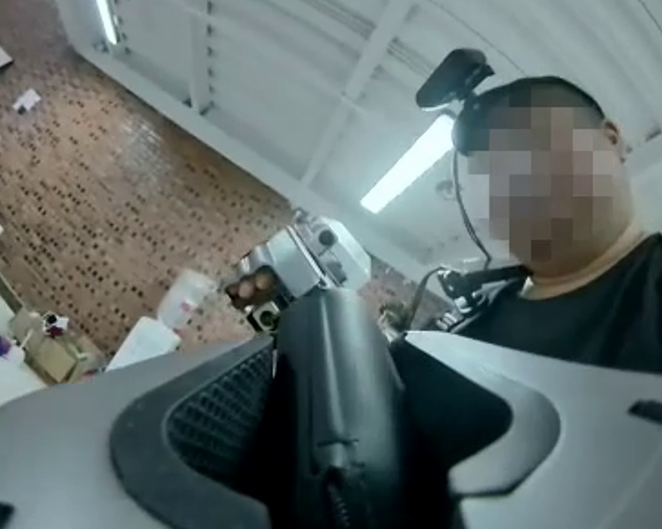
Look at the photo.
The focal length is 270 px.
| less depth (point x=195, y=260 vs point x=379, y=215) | point x=195, y=260 |
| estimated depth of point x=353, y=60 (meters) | 1.5 |
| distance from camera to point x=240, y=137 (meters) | 2.7 |
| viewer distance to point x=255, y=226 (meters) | 2.5 |
